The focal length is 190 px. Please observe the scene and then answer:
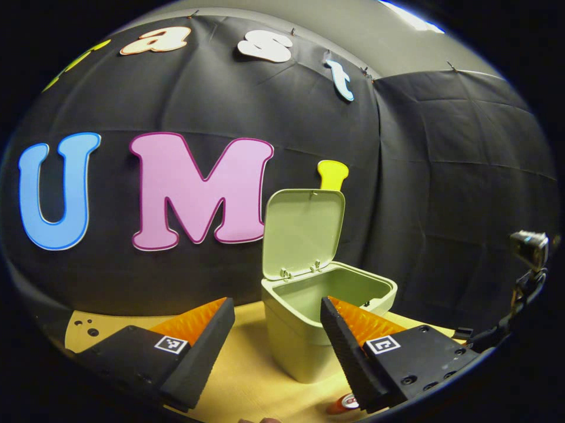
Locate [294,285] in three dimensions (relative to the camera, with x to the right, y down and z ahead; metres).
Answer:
(0.026, 0.173, 0.361)

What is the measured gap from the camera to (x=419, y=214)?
0.723 m

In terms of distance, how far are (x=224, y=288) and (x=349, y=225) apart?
56.3 cm

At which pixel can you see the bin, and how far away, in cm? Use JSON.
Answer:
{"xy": [309, 329], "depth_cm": 19.5}

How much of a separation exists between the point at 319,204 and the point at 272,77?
497 mm

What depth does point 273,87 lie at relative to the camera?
0.474m

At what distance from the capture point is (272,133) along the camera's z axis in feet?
1.631

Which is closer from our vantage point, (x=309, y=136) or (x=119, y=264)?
(x=119, y=264)

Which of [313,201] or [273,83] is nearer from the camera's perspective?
[313,201]

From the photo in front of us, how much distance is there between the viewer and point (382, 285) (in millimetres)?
303

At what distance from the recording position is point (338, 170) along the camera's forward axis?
0.679m

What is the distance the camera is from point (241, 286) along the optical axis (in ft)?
1.751

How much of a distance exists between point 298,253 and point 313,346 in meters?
0.213

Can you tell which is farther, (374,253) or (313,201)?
(374,253)

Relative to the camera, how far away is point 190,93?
0.341 metres

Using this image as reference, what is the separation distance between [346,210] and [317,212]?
16.01 inches

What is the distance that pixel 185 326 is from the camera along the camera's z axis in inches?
3.22

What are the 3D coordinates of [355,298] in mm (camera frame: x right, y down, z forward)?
(164, 217, 355)
